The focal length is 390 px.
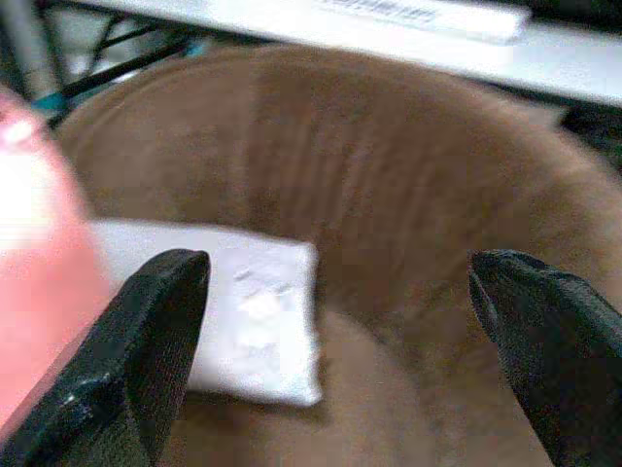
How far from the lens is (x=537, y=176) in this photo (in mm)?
472

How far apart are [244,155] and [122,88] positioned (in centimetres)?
21.4

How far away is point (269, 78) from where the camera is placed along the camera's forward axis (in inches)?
24.95

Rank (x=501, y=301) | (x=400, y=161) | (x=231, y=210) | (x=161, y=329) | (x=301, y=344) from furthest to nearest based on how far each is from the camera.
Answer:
(x=231, y=210)
(x=400, y=161)
(x=301, y=344)
(x=501, y=301)
(x=161, y=329)

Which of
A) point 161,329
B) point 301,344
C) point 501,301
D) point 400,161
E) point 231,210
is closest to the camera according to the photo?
point 161,329

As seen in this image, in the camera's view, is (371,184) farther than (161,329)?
Yes

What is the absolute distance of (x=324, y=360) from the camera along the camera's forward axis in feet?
1.88

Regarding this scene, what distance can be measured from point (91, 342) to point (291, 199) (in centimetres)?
58.3

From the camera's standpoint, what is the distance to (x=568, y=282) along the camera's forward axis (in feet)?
0.24

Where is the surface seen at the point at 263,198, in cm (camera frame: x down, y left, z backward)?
(-5.2, 7.7, -65.8)

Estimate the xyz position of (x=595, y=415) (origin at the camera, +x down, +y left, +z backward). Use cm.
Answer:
(3.0, -4.6, -6.5)

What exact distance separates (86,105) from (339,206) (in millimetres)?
424

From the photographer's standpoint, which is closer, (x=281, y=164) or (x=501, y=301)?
(x=501, y=301)

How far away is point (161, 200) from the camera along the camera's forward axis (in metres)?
0.64

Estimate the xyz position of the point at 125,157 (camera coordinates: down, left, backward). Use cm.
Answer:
(-11.2, 28.2, -60.8)

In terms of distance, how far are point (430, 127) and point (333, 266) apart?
249mm

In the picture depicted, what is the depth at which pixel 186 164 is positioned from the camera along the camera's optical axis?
0.64 m

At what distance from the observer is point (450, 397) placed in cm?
46.3

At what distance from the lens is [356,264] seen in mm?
606

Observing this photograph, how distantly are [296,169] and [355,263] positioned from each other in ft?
0.56

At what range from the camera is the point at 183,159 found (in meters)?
0.64

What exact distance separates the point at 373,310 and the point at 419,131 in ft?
0.89

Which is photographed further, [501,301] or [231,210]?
[231,210]
